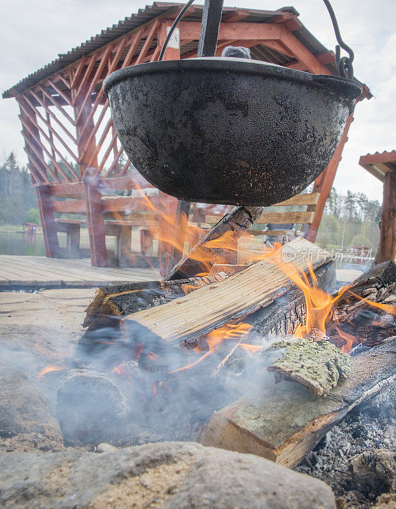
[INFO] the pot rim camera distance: 59 centimetres
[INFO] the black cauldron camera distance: 61 centimetres
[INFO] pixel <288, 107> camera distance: 62 centimetres
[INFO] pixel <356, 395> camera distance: 69 centimetres
